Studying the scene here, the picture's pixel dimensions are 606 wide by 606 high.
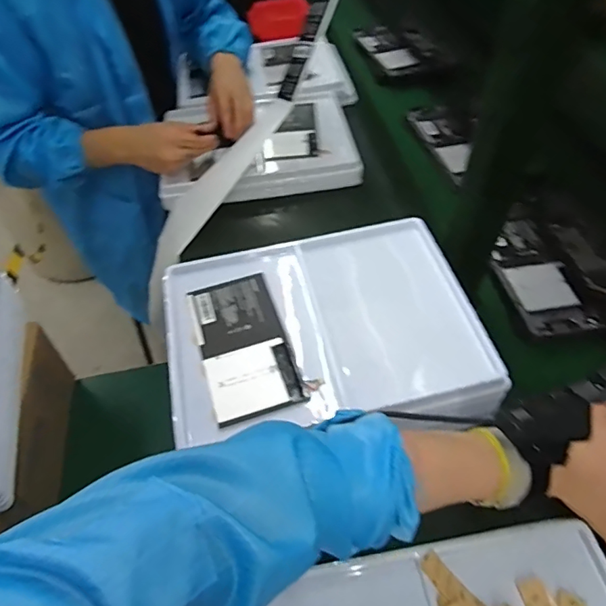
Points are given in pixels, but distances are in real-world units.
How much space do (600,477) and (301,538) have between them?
30.8 cm

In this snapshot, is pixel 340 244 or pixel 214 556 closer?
pixel 214 556

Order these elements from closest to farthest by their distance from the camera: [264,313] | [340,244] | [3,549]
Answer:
1. [3,549]
2. [264,313]
3. [340,244]

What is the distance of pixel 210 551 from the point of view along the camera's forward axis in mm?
264

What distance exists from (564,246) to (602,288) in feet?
0.274

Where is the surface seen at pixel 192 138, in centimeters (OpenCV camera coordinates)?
(-16.9, -25.2, 75.9)

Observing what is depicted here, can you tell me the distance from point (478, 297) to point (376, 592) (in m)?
0.372

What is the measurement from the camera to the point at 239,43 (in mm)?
956

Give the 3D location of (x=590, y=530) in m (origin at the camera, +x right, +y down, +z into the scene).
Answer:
(0.267, 0.211, 0.459)

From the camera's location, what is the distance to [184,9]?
94.4 cm

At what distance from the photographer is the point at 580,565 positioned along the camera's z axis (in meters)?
0.446

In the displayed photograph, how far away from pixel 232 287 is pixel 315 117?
18.06 inches

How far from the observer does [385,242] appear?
0.599 metres

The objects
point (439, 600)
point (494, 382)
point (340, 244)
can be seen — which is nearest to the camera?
point (439, 600)

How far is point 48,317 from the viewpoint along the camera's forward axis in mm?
1716

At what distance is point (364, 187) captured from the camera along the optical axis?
83.4 cm

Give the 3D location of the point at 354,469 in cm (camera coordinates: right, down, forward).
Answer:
(3.5, 11.2, 33.2)

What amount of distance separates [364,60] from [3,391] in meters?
0.933

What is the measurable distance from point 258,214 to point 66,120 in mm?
331

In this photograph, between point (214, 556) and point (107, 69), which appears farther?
point (107, 69)

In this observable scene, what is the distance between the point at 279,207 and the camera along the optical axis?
0.827 metres

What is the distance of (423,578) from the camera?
0.441 metres

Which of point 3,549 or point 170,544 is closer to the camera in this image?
point 3,549
